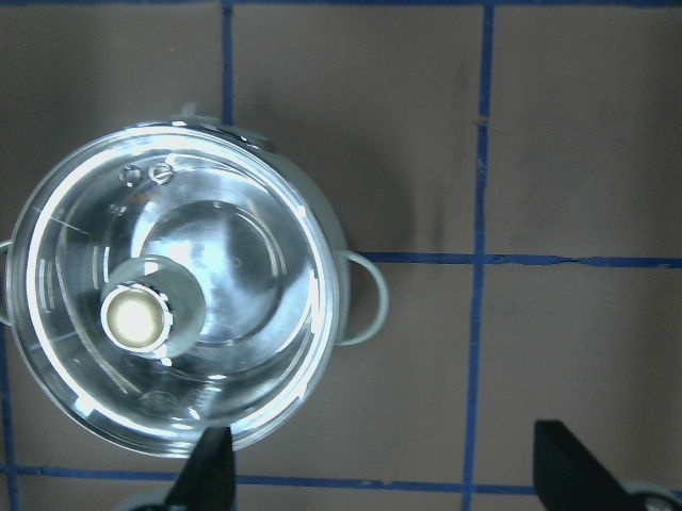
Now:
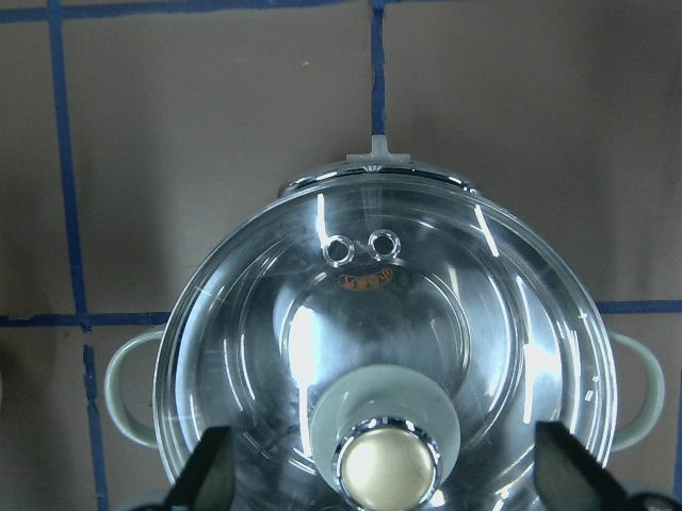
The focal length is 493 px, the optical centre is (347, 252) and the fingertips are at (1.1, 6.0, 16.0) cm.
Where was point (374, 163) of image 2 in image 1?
[182, 120]
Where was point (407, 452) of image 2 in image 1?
[152, 310]
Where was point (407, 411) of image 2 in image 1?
[164, 286]
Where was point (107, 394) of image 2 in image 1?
out of view
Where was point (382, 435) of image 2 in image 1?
[140, 294]
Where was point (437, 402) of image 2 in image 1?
[188, 284]
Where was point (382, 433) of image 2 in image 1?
[141, 293]
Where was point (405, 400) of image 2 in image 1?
[165, 279]
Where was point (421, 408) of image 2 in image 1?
[175, 286]
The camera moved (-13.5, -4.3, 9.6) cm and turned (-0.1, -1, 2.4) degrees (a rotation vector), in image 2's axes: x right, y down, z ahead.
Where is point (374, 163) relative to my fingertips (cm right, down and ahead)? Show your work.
Match in image 1: (182, 120)
Lens distortion: small
Corrected for the turn = (182, 120) rotated by (0.1, 1, -2.4) degrees = (186, 127)
Shift in x = 186 - 374 = -188 px
Pixels from centre = 186 - 347 = -161 px
Depth = (focal length · move right - pixels from centre · move ahead) / shift = (493 · (-13.5) - (-161) · 9.6) / (-188) = (-6655.5 - (-1545.6)) / (-188) = -5109.9 / (-188) = 27.2 cm
Right of the camera = (x - centre x) · depth / focal length = (374 - 347) · 27.2 / 493 = 1.5 cm
Down from the camera = (y - centre y) · depth / focal length = (163 - 252) · 27.2 / 493 = -4.9 cm
From the fingertips = (right, down, depth) - fingertips = (1.5, -4.9, 27.2) - (1.1, 6.0, 16.0) = (0.4, -10.9, 11.2) cm
Is that point where the fingertips would close? no
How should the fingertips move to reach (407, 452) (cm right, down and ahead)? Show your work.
Match in image 1: (152, 310)
Lens distortion: small
Corrected for the turn = (152, 310) rotated by (0.1, 1, -2.4) degrees = (164, 317)
Shift in x = 164 - 407 = -243 px
Pixels from centre = 164 - 347 = -183 px
Depth = (focal length · move right - pixels from centre · move ahead) / shift = (493 · (-13.5) - (-183) · 9.6) / (-243) = (-6655.5 - (-1756.8)) / (-243) = -4898.7 / (-243) = 20.2 cm
Right of the camera = (x - centre x) · depth / focal length = (407 - 347) · 20.2 / 493 = 2.5 cm
Down from the camera = (y - centre y) · depth / focal length = (452 - 252) · 20.2 / 493 = 8.2 cm
From the fingertips = (right, down, depth) - fingertips = (2.5, 8.2, 20.2) - (1.1, 6.0, 16.0) = (1.4, 2.2, 4.2) cm
Is that point where the fingertips would close? no
